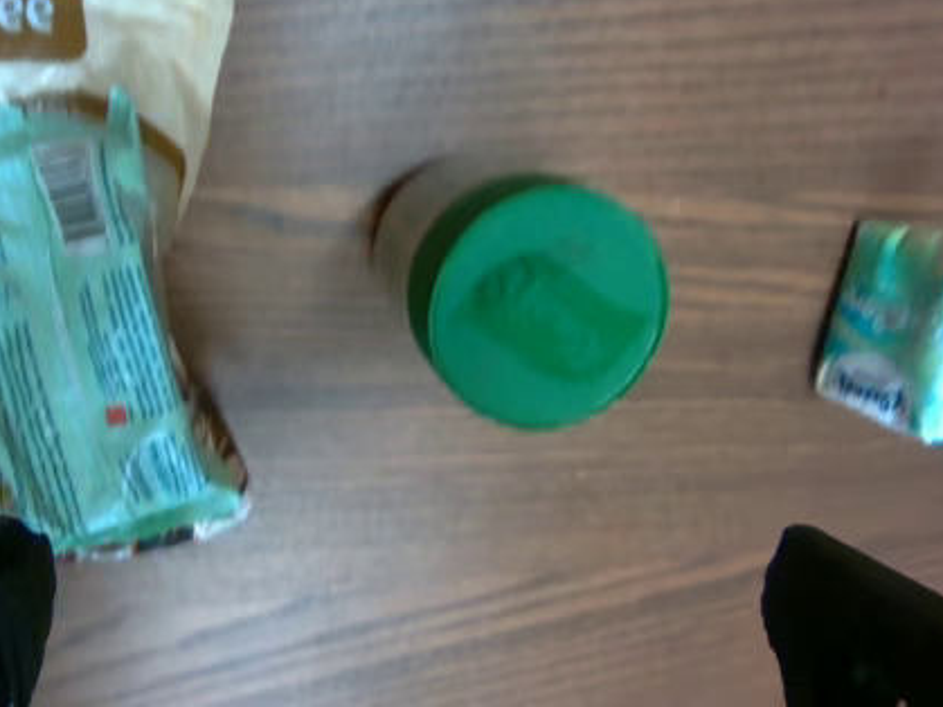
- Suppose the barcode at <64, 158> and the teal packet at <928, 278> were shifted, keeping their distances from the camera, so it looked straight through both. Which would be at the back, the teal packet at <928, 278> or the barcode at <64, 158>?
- the teal packet
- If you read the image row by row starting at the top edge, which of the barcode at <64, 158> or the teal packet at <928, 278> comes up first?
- the barcode
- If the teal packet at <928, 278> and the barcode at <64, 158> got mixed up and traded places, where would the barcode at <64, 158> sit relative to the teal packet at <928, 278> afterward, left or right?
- right
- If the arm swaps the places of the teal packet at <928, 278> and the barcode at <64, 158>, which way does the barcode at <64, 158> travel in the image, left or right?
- right
